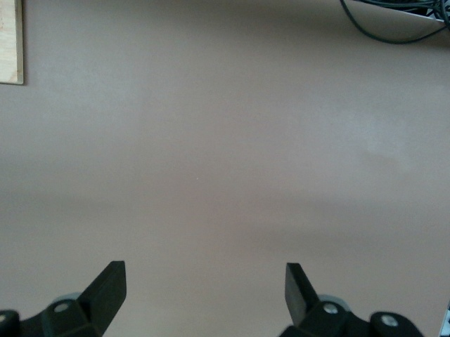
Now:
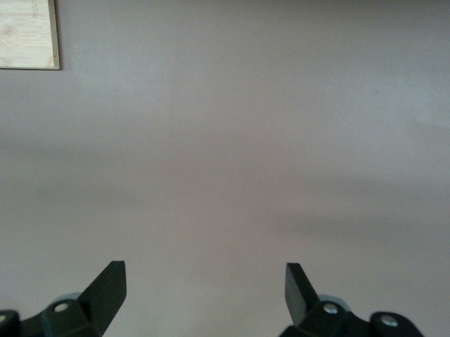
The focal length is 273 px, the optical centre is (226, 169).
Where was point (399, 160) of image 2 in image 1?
[351, 185]
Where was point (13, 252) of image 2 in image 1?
out of view
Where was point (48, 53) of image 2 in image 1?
[12, 67]
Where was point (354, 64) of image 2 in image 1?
[311, 98]
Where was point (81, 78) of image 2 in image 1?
[47, 95]
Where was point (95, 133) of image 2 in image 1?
[58, 150]
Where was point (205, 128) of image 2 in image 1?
[173, 150]
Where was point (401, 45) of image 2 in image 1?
[351, 85]
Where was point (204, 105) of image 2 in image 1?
[172, 128]
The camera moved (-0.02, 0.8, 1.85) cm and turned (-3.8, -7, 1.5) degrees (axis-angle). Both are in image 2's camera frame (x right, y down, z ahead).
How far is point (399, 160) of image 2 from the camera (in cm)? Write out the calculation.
Match in image 1: (351, 185)
Lens distortion: small
Corrected for the turn = (351, 185) rotated by (3.8, 7, -1.5) degrees = (394, 163)
Shift in x = 394 − 399 = -5 px, too small to triangulate
Estimated depth ≈ 52.8 cm
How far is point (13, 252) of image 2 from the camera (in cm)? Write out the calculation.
Match in image 1: out of view, so can't triangulate
Estimated depth ≈ 61.7 cm
